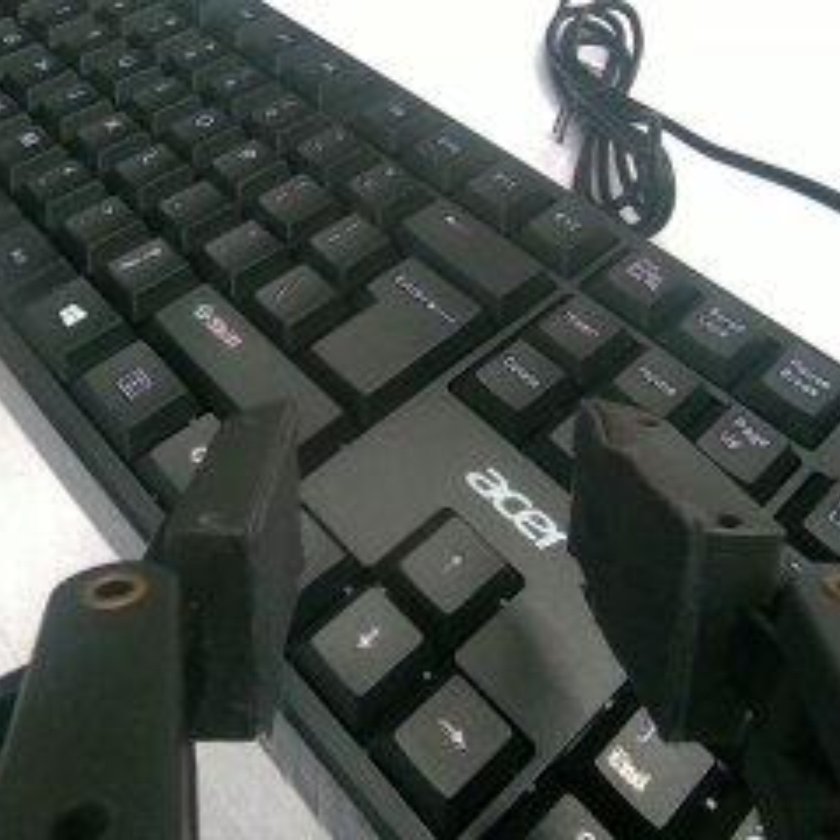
> how wide would u say the arrow key at column 400, row 638 is
0.017 meters
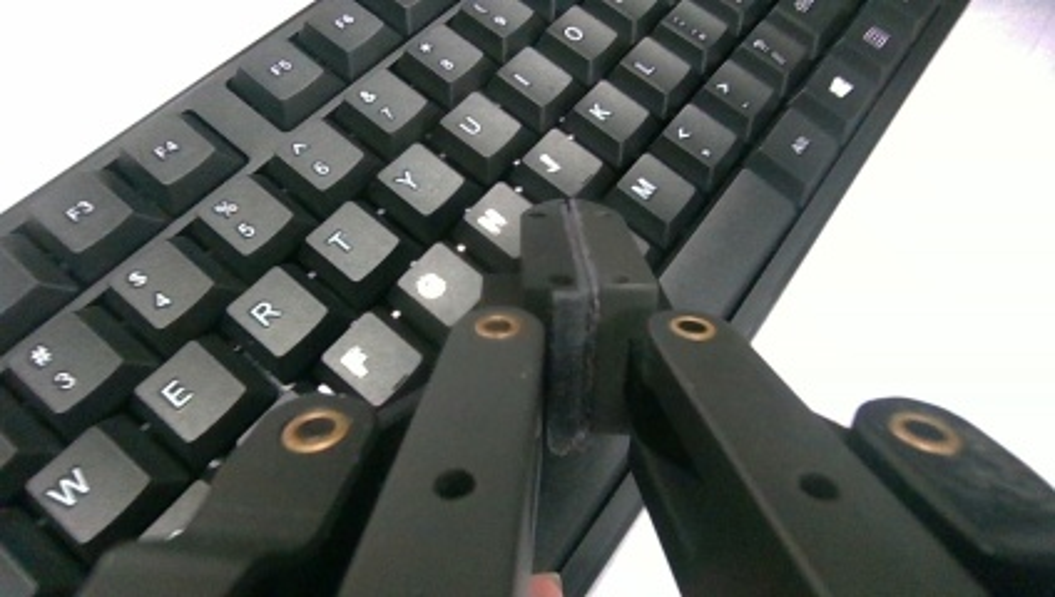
> how wide would u say the key at column 312, row 185 is
0.016 meters
